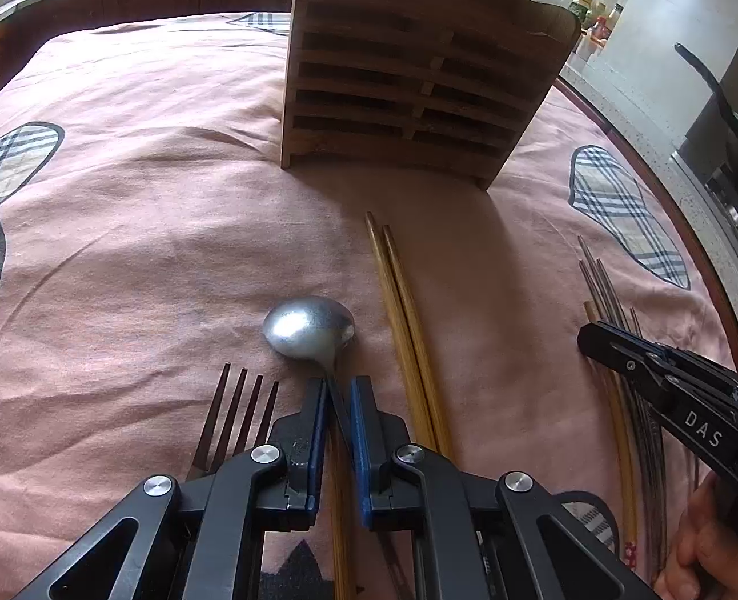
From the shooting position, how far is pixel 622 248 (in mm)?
246

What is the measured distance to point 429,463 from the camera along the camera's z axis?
0.08m

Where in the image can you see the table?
(133,220)

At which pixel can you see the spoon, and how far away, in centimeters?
[308,328], 12.6 centimeters

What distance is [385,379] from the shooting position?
0.13 meters

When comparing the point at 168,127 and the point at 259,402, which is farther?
the point at 168,127

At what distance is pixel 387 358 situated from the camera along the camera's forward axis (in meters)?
0.14

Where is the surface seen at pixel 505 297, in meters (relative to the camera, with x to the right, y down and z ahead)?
(0.071, -0.001, 0.174)

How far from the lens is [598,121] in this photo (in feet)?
1.46

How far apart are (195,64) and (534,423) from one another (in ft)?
1.16

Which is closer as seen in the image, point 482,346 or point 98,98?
point 482,346

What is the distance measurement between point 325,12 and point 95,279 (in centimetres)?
15.2

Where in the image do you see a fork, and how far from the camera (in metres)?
(236, 414), 0.111 metres

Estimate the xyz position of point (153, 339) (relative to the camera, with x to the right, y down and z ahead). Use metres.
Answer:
(-0.080, 0.015, 0.114)

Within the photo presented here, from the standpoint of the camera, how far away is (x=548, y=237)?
8.55 inches

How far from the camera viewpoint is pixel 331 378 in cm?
12.5

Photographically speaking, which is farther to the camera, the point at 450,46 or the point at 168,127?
the point at 168,127

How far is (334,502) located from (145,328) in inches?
3.71

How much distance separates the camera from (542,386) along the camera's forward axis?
152mm

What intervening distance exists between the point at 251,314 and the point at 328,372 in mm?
38
